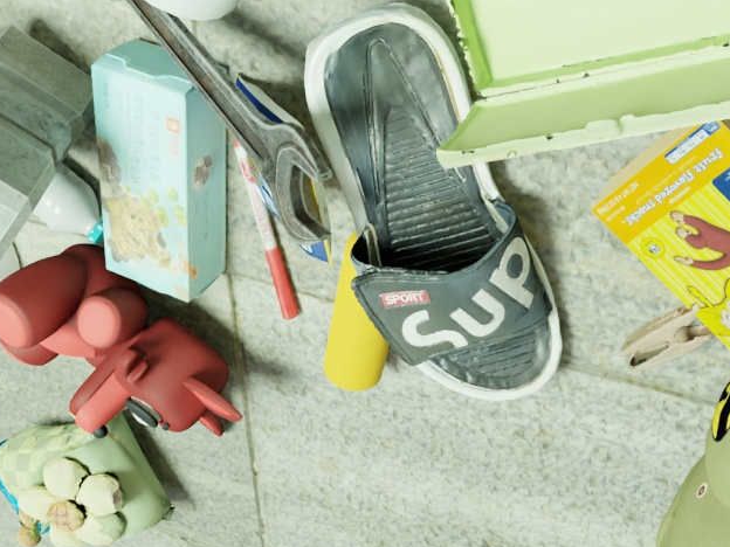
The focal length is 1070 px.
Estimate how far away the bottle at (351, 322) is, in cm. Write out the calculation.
Edges: (363, 240), (336, 386)
True size parallel to the image plane: about 10.0 cm
Size in pixels = sqrt((363 - 336)^2 + (386 - 240)^2) = 148 px
Depth = focal length * true size / size in pixels = 1070 * 10.0 / 148 = 72.3 cm
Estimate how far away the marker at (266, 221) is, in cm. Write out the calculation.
Edges: (242, 146), (291, 318)
True size parallel to the image plane: about 12.6 cm
Size in pixels = sqrt((291 - 242)^2 + (318 - 146)^2) = 179 px
Depth = focal length * true size / size in pixels = 1070 * 12.6 / 179 = 75.3 cm
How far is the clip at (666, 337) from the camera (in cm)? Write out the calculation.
Edges: (628, 363), (704, 324)
True size parallel to the image plane: about 5.1 cm
Size in pixels = sqrt((704 - 628)^2 + (363 - 324)^2) = 85 px
Depth = focal length * true size / size in pixels = 1070 * 5.1 / 85 = 64.2 cm
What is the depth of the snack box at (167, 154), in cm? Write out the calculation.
Edges: (155, 43), (174, 297)
True size parallel to the image plane: about 17.8 cm
Size in pixels = sqrt((174 - 155)^2 + (297 - 43)^2) = 255 px
Depth = focal length * true size / size in pixels = 1070 * 17.8 / 255 = 74.7 cm
